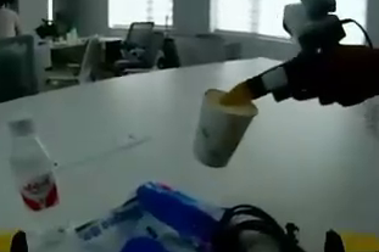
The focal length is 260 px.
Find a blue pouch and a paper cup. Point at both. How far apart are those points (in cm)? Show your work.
Blue pouch: at (173, 208), depth ≈ 33.8 cm
Paper cup: at (219, 128), depth ≈ 29.8 cm
Difference in the image plane ≈ 12.8 cm
Depth difference = 33.8 - 29.8 = 4.0 cm
Total distance = √(difference in the image plane² + depth difference²) = √(12.8² + 4.0²) = 13.4 cm
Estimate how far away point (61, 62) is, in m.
2.85
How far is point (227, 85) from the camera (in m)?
0.90
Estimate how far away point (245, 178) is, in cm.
42.2
